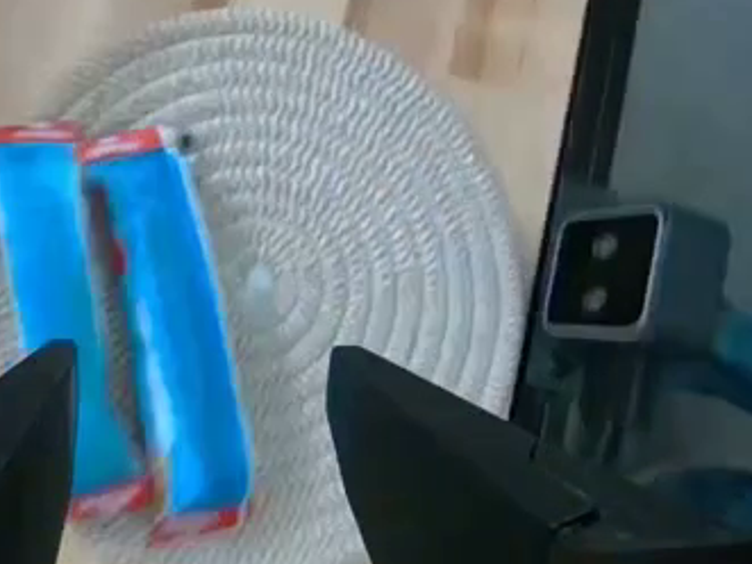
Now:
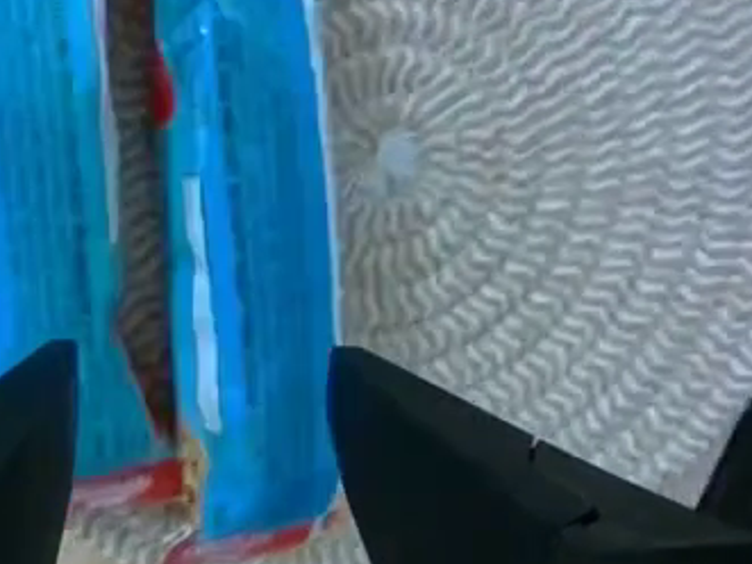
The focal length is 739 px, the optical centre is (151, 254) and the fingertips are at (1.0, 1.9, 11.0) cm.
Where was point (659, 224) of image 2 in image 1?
[422, 303]
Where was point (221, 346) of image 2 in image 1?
[169, 392]
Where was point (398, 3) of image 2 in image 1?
[247, 195]
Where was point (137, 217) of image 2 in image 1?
[112, 330]
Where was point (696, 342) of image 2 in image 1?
[460, 377]
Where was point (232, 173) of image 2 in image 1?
[162, 296]
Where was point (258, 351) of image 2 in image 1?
[191, 395]
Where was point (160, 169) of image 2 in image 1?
[122, 303]
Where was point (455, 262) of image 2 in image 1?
[305, 339]
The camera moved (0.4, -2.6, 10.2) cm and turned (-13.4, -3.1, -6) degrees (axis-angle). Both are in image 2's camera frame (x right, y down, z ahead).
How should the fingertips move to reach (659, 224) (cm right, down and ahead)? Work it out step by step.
In image 1: (422, 303)
Lens distortion: small
Corrected for the turn = (422, 303) rotated by (13.4, 3.1, 6) degrees = (473, 160)
Shift in x = 473 − 659 = -186 px
Pixels from centre = 473 − 151 = 322 px
Depth = (focal length × move right − pixels from centre × move ahead) ÷ shift = (739 × 0.4 − 322 × 10.2) ÷ (-186) = (295.6 − 3284.4) ÷ (-186) = -2988.8 ÷ (-186) = 16.1 cm
Right of the camera ≈ 11.3 cm
Down from the camera ≈ -0.7 cm
From the fingertips = (right, down, depth) − fingertips = (11.3, -0.7, 16.1) − (1.0, 1.9, 11.0) = (10.3, -2.6, 5.1) cm
Is that point where the fingertips would close? no
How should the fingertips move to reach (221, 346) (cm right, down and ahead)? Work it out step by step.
In image 1: (169, 392)
Lens distortion: small
Corrected for the turn = (169, 392) rotated by (13.4, 3.1, 6) degrees = (203, 221)
Shift in y = 221 − 346 = -125 px
Pixels from centre = 221 − 254 = -33 px
Depth = (focal length × move down − pixels from centre × move ahead) ÷ shift = (739 × (-2.6) − (-33) × 10.2) ÷ (-125) = (-1921.4 − (-336.6)) ÷ (-125) = -1584.8 ÷ (-125) = 12.7 cm
Right of the camera = (x − centre x) × depth ÷ focal length = (221 − 151) × 12.7 ÷ 739 = 1.2 cm
Down from the camera = (y − centre y) × depth ÷ focal length = (346 − 254) × 12.7 ÷ 739 = 1.6 cm
From the fingertips = (right, down, depth) − fingertips = (1.2, 1.6, 12.7) − (1.0, 1.9, 11.0) = (0.2, -0.3, 1.7) cm
Is that point where the fingertips would close? no
